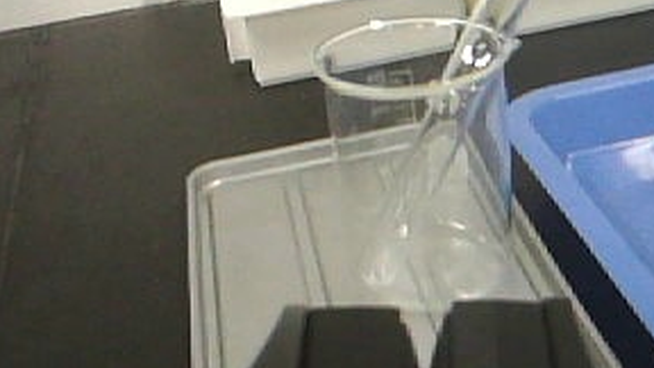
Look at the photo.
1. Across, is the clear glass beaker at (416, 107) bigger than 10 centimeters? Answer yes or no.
no
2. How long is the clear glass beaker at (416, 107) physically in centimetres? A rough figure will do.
about 11 centimeters
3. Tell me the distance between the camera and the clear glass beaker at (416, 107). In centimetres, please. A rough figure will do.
about 40 centimeters
